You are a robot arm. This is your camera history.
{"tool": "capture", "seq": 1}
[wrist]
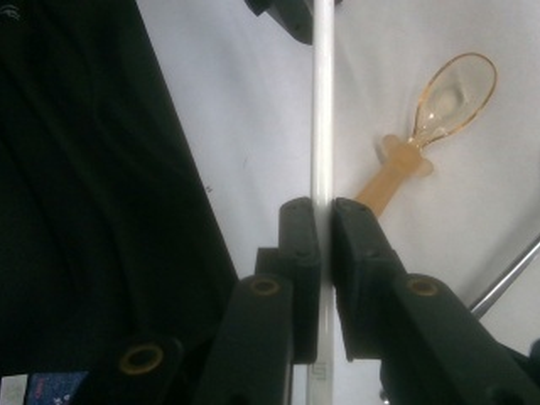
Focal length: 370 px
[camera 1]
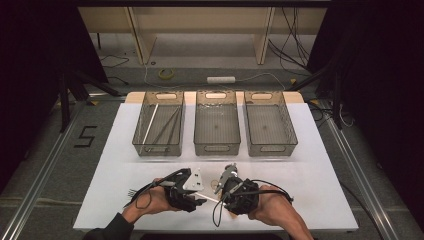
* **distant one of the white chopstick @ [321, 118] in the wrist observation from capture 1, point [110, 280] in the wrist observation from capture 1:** Point [110, 280] in the wrist observation from capture 1
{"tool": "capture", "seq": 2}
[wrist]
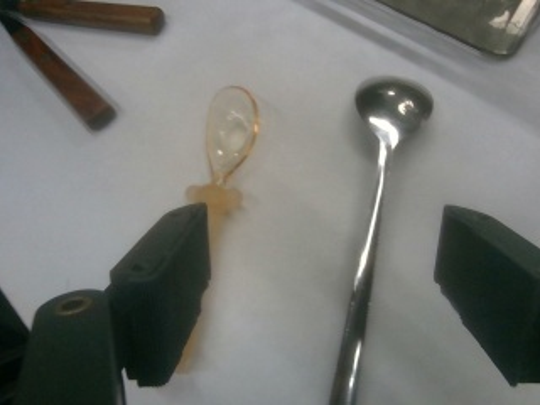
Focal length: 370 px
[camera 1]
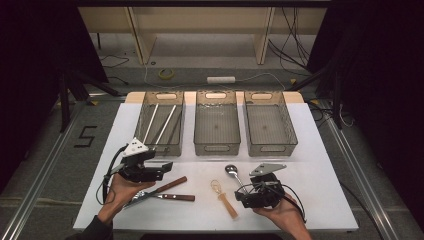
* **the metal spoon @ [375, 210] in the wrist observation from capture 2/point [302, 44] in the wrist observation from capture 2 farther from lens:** Point [302, 44] in the wrist observation from capture 2
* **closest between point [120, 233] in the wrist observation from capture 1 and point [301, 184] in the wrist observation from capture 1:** Point [301, 184] in the wrist observation from capture 1
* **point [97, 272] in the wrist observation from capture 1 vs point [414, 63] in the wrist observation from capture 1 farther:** Point [97, 272] in the wrist observation from capture 1
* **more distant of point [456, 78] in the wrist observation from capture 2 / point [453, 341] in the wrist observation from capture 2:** Point [456, 78] in the wrist observation from capture 2
